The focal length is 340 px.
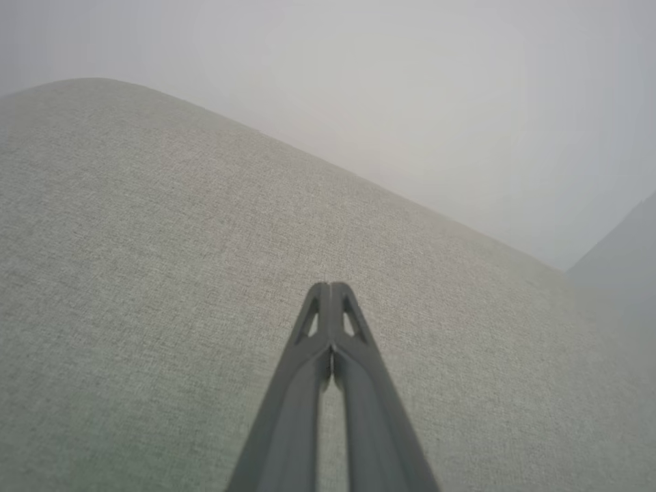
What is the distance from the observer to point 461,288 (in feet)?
1.09

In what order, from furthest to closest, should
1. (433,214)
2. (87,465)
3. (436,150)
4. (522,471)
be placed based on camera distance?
(436,150), (433,214), (522,471), (87,465)

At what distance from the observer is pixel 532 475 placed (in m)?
0.22

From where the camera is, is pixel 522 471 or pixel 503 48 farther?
pixel 503 48

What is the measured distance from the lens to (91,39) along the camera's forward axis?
1.904 feet

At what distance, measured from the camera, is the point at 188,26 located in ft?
1.82

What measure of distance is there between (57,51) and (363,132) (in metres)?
0.60

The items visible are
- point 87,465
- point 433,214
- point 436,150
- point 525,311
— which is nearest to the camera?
point 87,465

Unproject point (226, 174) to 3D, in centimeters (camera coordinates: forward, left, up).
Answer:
(33.1, 10.2, 7.2)

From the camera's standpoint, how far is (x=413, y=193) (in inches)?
27.61

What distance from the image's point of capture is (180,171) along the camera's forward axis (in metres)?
0.31

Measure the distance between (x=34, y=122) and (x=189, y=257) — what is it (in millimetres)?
219

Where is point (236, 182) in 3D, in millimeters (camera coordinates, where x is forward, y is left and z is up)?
(325, 91, 63)

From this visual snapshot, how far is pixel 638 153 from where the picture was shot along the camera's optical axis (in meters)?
0.61

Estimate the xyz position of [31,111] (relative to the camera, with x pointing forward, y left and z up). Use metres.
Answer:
(0.310, 0.288, 0.130)

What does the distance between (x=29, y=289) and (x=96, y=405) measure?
0.257 feet

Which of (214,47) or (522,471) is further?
(214,47)

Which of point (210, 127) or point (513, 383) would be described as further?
point (210, 127)

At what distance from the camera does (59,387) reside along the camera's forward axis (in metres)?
0.16

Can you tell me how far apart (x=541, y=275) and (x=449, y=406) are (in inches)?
12.42

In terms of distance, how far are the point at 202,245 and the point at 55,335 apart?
102 mm

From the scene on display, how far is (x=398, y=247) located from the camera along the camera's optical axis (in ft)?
1.13

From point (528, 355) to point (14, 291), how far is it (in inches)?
14.97
